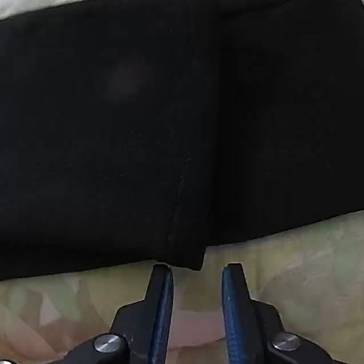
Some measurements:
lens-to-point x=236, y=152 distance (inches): 5.2
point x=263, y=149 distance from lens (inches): 5.1
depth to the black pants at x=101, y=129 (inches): 5.5
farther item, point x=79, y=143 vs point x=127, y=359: point x=79, y=143
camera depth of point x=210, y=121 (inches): 5.3
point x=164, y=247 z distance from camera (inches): 4.7
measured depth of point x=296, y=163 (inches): 5.0
